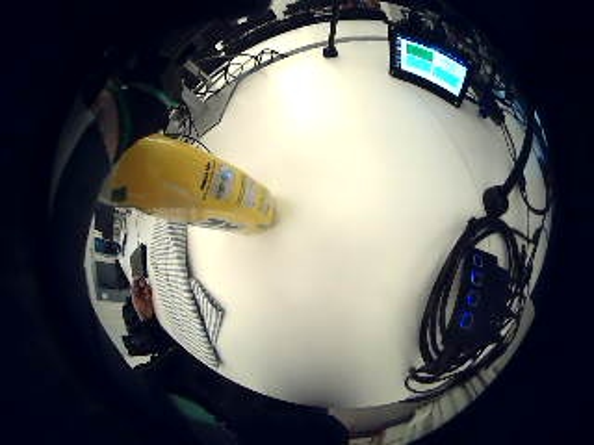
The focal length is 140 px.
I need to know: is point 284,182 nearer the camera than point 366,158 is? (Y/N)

N

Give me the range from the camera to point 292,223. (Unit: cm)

14.3cm

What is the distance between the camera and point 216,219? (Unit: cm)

9.1cm

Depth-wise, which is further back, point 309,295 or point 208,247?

Point 208,247

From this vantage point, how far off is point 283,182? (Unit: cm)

15.7cm

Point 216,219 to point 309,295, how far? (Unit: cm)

10.6cm

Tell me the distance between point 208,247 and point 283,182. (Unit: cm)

14.8cm

